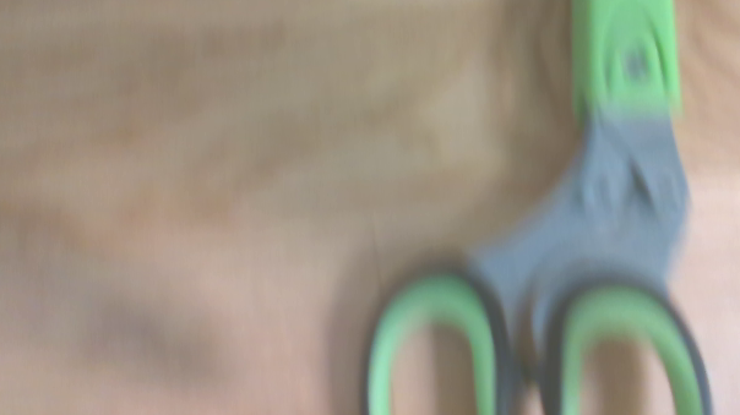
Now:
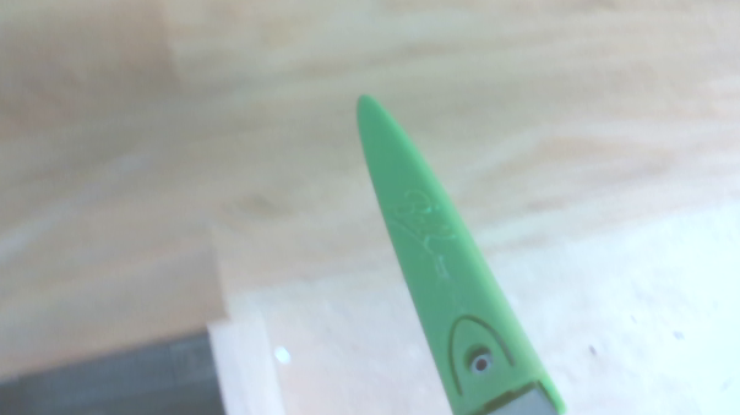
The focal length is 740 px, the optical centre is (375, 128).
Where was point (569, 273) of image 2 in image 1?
out of view
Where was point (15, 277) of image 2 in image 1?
out of view
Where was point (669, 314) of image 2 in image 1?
out of view
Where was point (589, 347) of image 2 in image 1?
out of view
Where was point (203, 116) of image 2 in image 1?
out of view
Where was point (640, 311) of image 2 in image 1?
out of view
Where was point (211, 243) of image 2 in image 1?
out of view
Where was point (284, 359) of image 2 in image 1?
out of view
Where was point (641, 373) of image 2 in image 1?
out of view
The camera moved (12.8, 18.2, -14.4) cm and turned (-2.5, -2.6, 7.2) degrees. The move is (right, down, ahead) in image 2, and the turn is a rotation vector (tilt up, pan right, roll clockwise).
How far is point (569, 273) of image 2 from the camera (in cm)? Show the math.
Match in image 1: out of view, so can't triangulate
Estimated depth ≈ 48.4 cm
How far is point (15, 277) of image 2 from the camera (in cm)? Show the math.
Match in image 1: out of view, so can't triangulate
Estimated depth ≈ 30.5 cm
